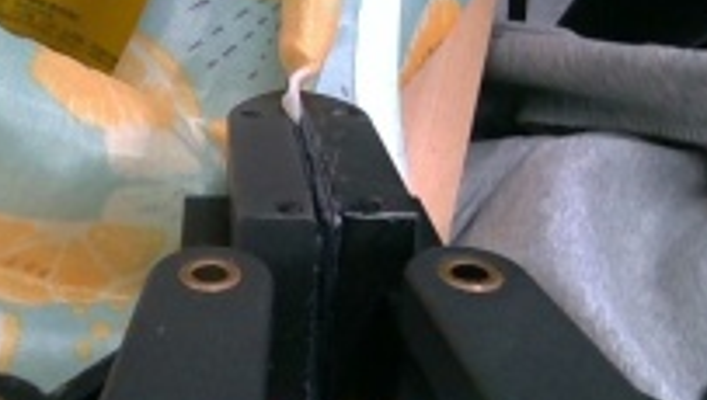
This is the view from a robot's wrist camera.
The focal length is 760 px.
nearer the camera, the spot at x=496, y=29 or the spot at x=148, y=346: spot at x=148, y=346
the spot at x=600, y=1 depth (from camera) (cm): 50.1
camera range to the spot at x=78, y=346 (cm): 9.3
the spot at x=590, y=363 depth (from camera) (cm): 6.6
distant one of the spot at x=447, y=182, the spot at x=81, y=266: spot at x=447, y=182
